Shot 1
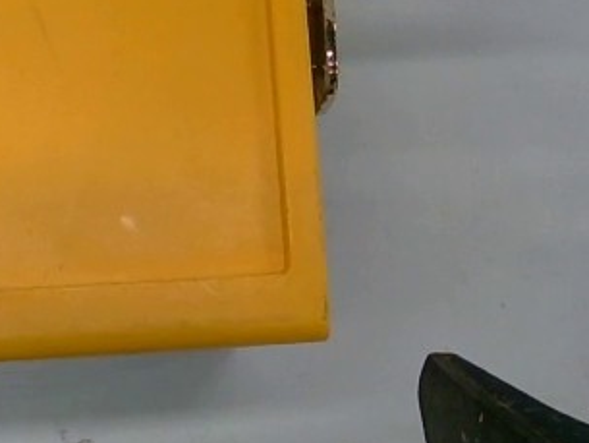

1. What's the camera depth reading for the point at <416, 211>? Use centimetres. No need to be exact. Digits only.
42
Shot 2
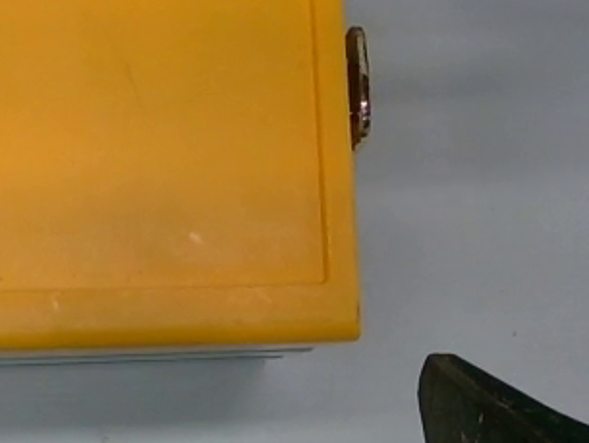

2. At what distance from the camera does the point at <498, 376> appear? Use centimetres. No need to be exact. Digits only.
44
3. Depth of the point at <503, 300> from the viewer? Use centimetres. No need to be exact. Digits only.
45
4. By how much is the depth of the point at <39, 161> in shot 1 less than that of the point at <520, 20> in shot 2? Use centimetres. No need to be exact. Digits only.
33
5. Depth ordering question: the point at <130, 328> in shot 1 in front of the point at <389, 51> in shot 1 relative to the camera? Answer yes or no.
yes
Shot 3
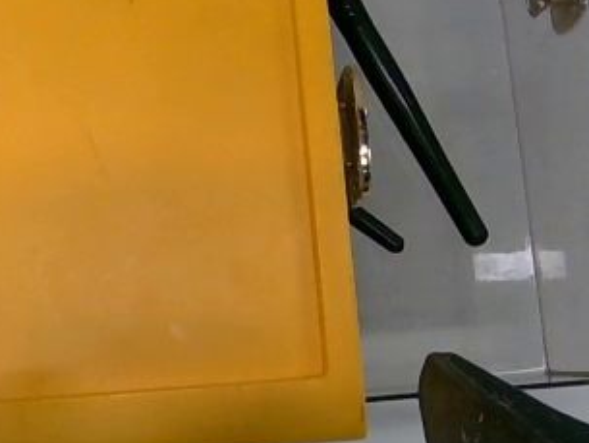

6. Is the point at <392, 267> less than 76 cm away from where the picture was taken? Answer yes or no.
yes
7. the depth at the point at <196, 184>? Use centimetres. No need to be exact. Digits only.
18
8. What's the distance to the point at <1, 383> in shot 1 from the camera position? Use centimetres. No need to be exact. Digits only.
37
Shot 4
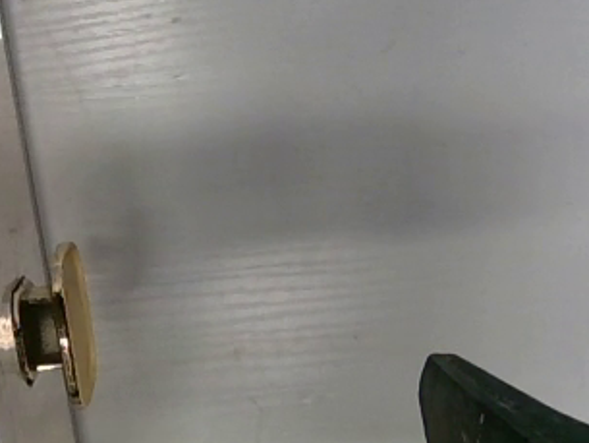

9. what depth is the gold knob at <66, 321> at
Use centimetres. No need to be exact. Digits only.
17
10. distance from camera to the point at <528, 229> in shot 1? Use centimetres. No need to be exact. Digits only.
42
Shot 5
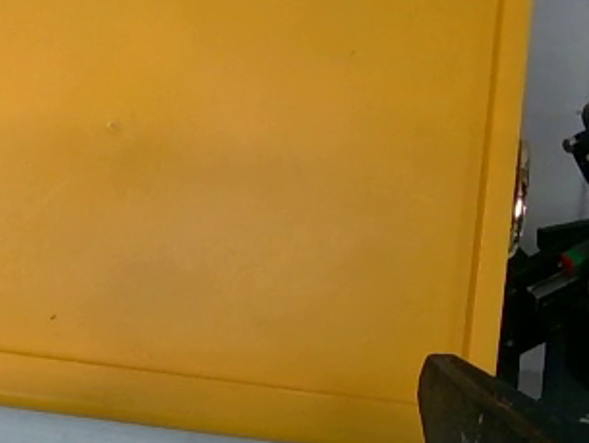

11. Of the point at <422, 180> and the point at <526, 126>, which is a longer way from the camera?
point at <526, 126>
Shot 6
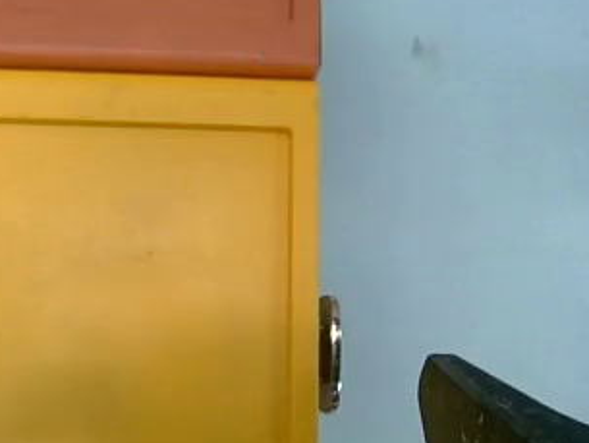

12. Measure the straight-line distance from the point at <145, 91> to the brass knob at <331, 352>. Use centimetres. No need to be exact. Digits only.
10
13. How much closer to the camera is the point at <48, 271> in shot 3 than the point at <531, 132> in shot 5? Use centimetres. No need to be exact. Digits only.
29
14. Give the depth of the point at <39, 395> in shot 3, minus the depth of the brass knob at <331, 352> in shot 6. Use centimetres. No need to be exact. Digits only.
-6
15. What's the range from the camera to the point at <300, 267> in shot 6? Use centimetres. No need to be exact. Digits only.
23
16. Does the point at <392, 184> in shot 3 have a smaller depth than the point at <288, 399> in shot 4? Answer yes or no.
no
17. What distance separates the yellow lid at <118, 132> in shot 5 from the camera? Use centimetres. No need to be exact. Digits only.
21
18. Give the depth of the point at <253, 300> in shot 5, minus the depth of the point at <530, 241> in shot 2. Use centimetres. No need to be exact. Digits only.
-25
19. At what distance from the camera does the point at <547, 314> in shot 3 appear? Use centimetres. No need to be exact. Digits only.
42
